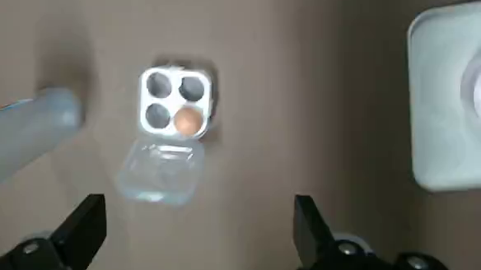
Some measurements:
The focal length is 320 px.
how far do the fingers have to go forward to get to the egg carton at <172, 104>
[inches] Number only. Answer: 12.5
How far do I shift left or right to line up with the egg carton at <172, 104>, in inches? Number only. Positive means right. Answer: -2.6
